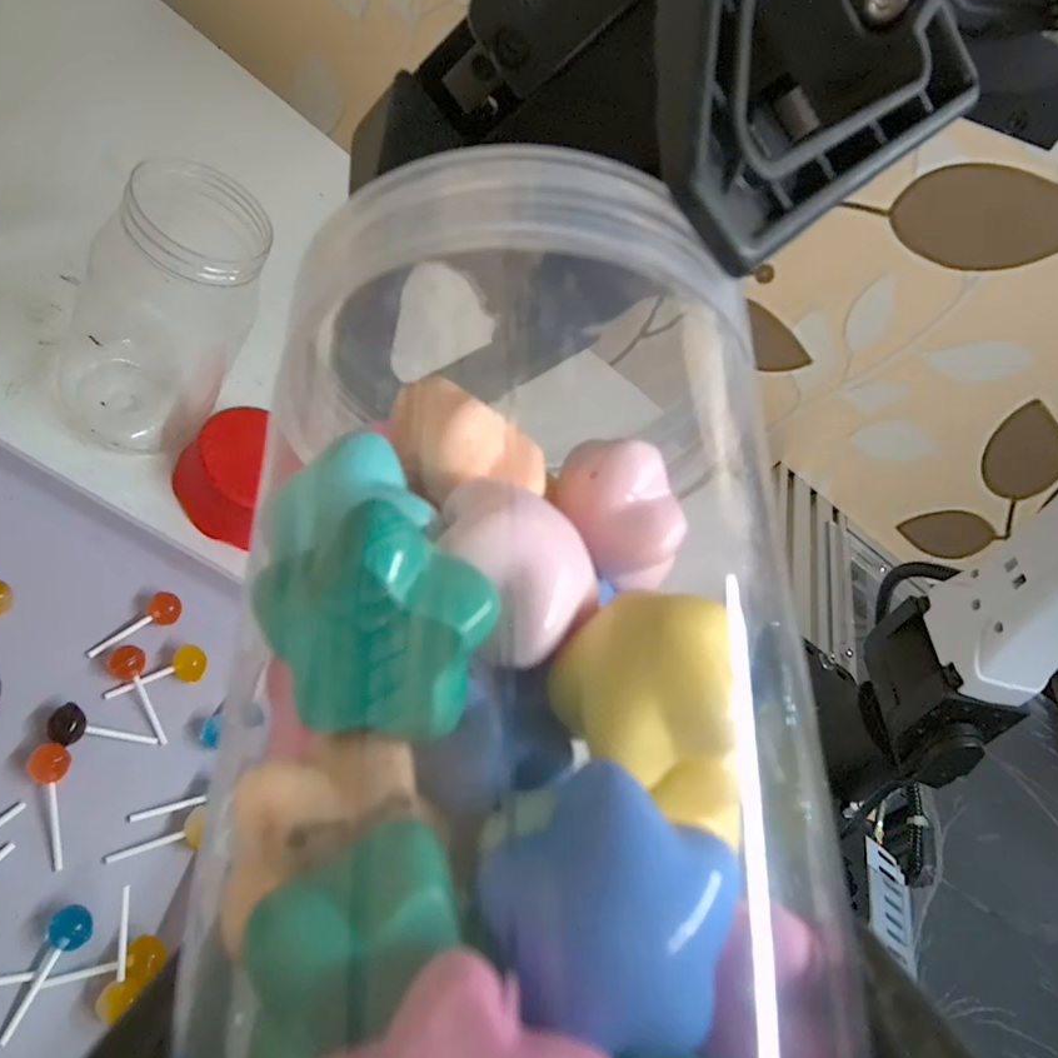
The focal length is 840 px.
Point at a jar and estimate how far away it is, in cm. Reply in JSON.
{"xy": [179, 248], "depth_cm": 35.4}
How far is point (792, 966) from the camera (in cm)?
7.1
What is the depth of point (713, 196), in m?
0.119
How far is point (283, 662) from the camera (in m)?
0.082
